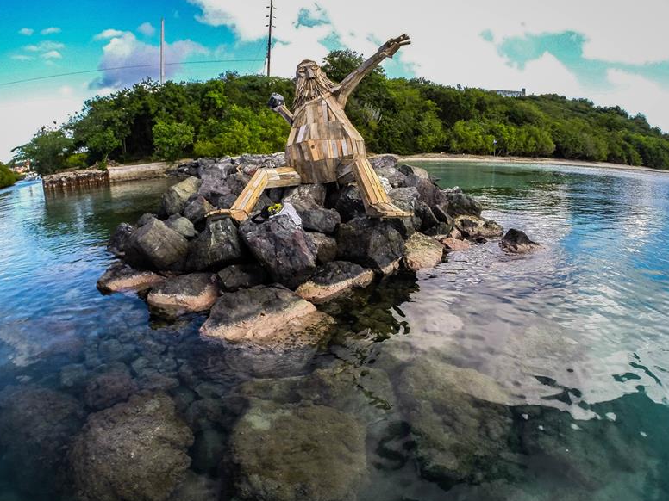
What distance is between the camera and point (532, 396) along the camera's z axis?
208 inches

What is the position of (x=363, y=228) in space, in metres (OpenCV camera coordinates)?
(0.69, -0.55, 9.31)

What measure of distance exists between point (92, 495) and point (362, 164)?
8257mm

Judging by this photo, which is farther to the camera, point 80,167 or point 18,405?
point 80,167

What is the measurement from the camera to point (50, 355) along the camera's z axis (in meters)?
6.66

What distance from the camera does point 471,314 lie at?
754cm

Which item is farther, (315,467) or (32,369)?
(32,369)

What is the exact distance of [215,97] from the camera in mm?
56066

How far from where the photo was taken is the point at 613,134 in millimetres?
77203

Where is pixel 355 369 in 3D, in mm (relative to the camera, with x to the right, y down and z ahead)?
(315, 1847, 5928)

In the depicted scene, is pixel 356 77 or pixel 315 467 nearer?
pixel 315 467

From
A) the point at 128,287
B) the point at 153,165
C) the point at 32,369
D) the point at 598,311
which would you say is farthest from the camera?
the point at 153,165

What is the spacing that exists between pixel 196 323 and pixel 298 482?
4470mm

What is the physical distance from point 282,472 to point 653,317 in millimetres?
7472

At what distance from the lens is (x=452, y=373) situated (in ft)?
18.7

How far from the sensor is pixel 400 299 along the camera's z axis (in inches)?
329

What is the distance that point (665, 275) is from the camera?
31.6 ft

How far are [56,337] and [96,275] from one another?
3685mm

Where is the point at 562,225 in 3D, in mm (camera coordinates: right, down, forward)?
(8846, -1016, 15097)

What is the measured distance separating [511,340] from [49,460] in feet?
22.4

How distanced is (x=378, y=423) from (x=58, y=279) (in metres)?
10.1

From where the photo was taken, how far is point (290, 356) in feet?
20.6

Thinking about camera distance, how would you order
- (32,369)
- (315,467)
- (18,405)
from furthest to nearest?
(32,369) → (18,405) → (315,467)
